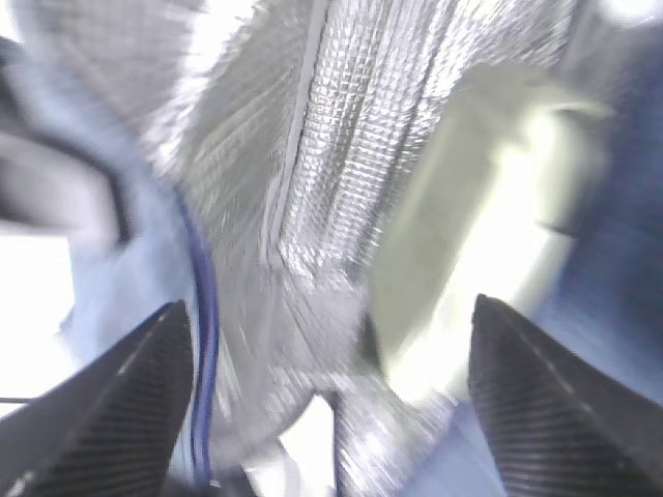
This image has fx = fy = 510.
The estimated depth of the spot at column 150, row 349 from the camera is 4 inches.
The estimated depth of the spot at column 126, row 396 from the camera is 3 inches.
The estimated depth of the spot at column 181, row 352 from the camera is 4 inches.
